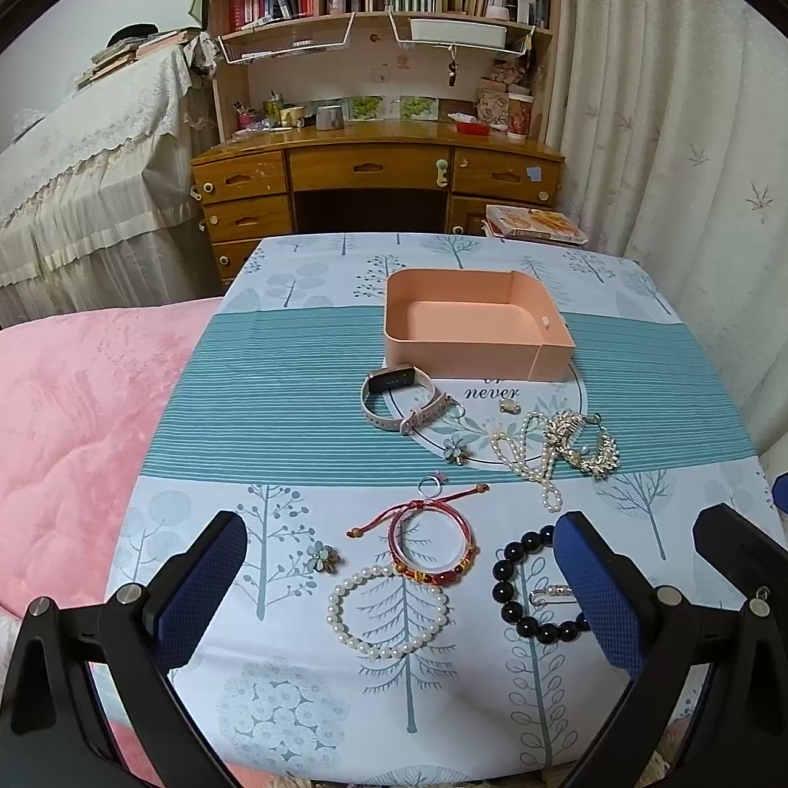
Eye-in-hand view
If a report wrongly lists one of the peach box at (451,323) or the watch at (390,378) as the larger, which one does it list? Return JSON. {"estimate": "the watch"}
Scanned at equal distance, which of the peach box at (451,323) or the watch at (390,378) would fill fewer pixels of a time-of-flight sensor's image? Return JSON. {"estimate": "the watch"}
